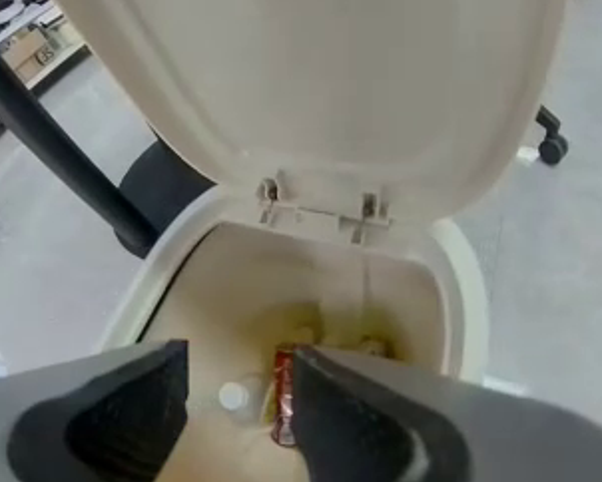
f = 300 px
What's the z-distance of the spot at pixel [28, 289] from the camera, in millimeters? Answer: Around 920 millimetres.
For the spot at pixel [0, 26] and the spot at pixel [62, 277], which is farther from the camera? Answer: I think the spot at pixel [0, 26].
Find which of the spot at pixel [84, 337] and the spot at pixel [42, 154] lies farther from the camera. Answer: The spot at pixel [84, 337] is deeper.
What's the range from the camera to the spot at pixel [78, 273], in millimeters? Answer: It's about 934 millimetres away.
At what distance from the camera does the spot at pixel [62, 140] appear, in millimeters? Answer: Maybe 389 millimetres.
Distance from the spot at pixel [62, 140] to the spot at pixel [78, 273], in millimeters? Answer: The distance is about 752 millimetres.
